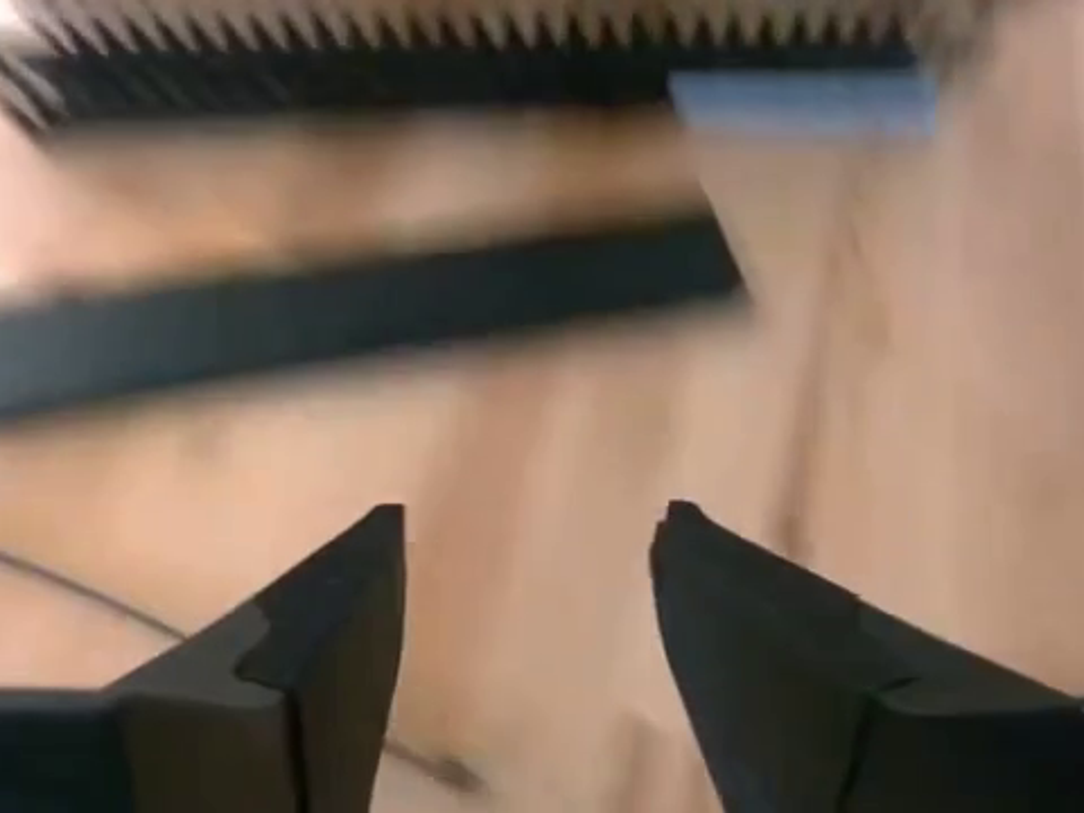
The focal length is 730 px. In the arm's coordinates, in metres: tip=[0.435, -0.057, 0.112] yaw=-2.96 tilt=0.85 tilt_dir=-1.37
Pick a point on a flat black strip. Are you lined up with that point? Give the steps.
Flat black strip: at (229, 328)
Where the gripper would land if it went straight down: (501, 671)
Offset right in the image ≈ -0.097 m
Offset up in the image ≈ 0.119 m
Image right, in the arm's axes = (cos(yaw), sin(yaw)) = (cos(-2.96), sin(-2.96)) = (-0.984, -0.181)
Image up, in the arm's axes = (-sin(yaw), cos(yaw)) = (0.181, -0.984)
Move = offset right * image right + offset up * image up = -0.097 * (-0.984, -0.181) + 0.119 * (0.181, -0.984) = (0.117, -0.100) m
Target = tip + move = (0.435, -0.057) + (0.117, -0.100) = (0.552, -0.157) m
Distance to move = sqrt(0.117^2 + (-0.100)^2) = 0.154 m
Lined up (within 0.02 m)? 0.154 >= 0.02, so no
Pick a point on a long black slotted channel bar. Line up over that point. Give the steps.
Long black slotted channel bar: at (452, 55)
Where the gripper would land if it went straight down: (501, 671)
Offset right in the image ≈ -0.014 m
Offset up in the image ≈ 0.228 m
Image right, in the arm's axes = (cos(yaw), sin(yaw)) = (cos(-2.96), sin(-2.96)) = (-0.984, -0.181)
Image up, in the arm's axes = (-sin(yaw), cos(yaw)) = (0.181, -0.984)
Move = offset right * image right + offset up * image up = -0.014 * (-0.984, -0.181) + 0.228 * (0.181, -0.984) = (0.055, -0.222) m
Target = tip + move = (0.435, -0.057) + (0.055, -0.222) = (0.490, -0.279) m
Distance to move = sqrt(0.055^2 + (-0.222)^2) = 0.229 m
Lined up before the move (within 0.02 m)? 0.229 >= 0.02, so no
